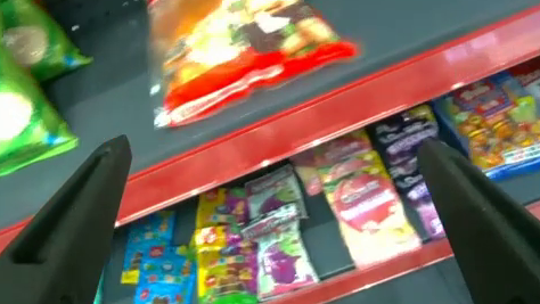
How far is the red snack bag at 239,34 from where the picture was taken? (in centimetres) about 31.3 cm
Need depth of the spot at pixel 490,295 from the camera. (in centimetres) about 9.0 cm
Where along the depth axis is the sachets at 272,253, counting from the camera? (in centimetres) about 65.6 cm
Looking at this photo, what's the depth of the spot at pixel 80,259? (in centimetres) about 8.3 cm
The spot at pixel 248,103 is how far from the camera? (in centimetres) about 32.8 cm
